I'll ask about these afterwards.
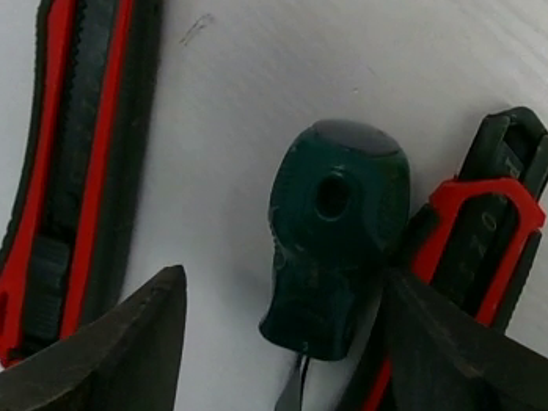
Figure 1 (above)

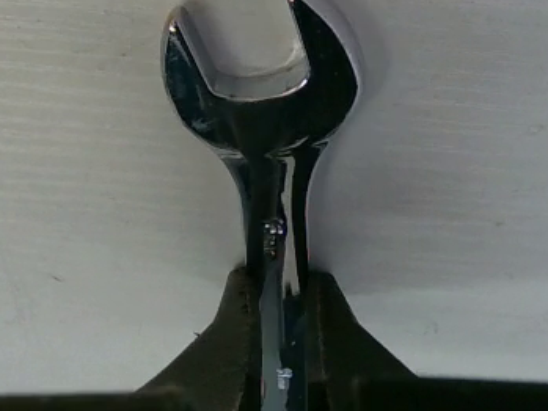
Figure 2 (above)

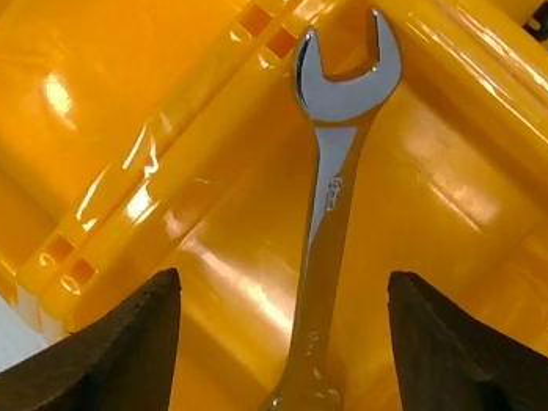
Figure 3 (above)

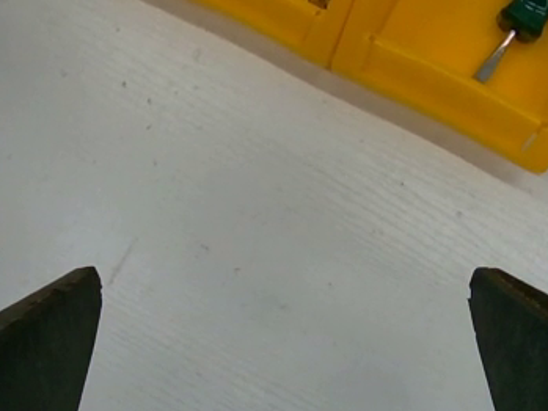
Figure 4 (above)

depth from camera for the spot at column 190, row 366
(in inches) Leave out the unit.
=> 13.0
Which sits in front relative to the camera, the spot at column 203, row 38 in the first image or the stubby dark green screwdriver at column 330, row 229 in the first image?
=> stubby dark green screwdriver at column 330, row 229 in the first image
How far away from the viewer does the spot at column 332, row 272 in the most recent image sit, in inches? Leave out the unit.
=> 12.9
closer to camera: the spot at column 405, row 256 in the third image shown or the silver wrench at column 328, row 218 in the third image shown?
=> silver wrench at column 328, row 218 in the third image shown
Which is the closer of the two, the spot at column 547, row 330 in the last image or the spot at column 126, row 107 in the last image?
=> spot at column 547, row 330 in the last image
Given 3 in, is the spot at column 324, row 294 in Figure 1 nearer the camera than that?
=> no
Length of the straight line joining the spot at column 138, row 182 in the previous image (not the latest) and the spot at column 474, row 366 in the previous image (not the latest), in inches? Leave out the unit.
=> 4.5
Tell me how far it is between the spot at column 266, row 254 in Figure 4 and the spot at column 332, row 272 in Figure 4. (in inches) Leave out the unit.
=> 1.4
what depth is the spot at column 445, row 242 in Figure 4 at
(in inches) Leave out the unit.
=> 12.8
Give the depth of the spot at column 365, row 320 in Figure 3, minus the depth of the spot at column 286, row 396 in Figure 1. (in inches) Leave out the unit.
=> 2.6
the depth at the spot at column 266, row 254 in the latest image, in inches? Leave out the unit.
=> 13.1
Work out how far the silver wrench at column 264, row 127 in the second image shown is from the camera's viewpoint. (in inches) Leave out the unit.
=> 4.2
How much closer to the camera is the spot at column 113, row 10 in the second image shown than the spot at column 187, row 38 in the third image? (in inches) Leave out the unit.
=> 5.9
